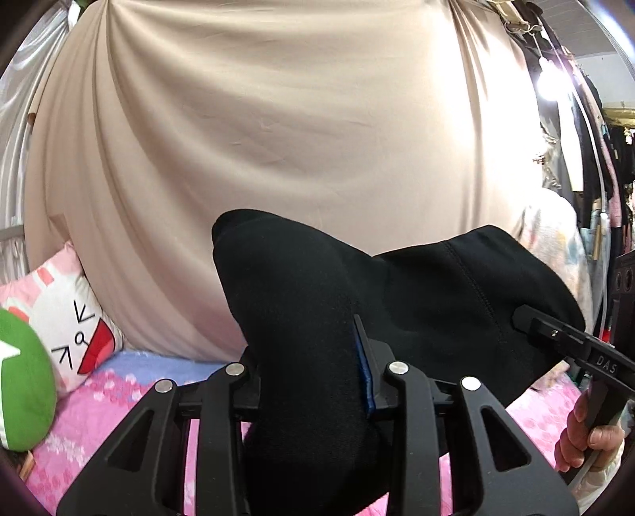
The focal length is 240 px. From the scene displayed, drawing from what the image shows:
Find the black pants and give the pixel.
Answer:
[436, 310]

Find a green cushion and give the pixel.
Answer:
[20,381]

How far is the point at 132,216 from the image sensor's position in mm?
402

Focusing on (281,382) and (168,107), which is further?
(168,107)

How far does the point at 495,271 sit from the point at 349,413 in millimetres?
179

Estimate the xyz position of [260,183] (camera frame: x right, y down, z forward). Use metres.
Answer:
(-0.097, -0.134, 0.414)

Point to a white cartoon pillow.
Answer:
[71,317]

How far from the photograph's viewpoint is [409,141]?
448 mm

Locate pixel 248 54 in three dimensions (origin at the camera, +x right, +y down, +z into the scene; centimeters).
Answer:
(-12.7, -38.7, 33.0)

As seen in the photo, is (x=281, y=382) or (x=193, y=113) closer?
(x=281, y=382)

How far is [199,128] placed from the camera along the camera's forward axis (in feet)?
1.179

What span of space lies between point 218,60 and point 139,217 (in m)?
0.350

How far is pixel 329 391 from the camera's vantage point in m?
0.077

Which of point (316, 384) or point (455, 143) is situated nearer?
point (316, 384)

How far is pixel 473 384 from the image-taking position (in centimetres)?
6.3

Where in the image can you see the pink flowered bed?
(118,401)

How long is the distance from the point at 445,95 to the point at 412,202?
0.293 metres

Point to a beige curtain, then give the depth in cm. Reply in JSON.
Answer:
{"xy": [298, 139], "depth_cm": 40.2}

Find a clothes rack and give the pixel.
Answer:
[595,158]

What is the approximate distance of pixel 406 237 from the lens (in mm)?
520

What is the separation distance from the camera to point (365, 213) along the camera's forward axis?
0.479 m

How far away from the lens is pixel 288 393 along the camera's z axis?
0.076 meters

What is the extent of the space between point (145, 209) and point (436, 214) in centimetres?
63.7
